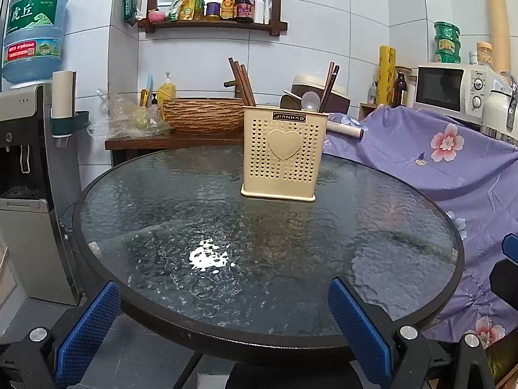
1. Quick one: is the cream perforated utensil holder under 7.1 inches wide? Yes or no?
Yes
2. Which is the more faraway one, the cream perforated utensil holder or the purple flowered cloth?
The purple flowered cloth
